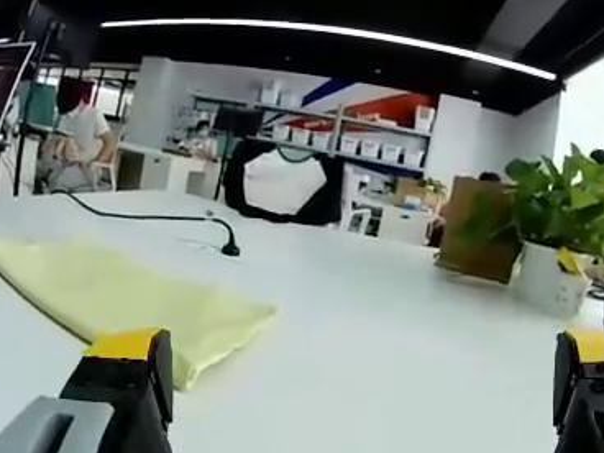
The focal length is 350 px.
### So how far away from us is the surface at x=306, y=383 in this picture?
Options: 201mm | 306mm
306mm

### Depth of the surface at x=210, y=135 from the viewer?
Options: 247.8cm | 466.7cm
466.7cm

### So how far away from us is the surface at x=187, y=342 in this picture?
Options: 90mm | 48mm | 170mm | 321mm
321mm

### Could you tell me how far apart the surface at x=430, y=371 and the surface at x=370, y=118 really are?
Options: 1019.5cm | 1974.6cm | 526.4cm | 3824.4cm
526.4cm

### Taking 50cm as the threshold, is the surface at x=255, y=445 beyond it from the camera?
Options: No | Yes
No

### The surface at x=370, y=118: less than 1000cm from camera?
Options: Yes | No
Yes

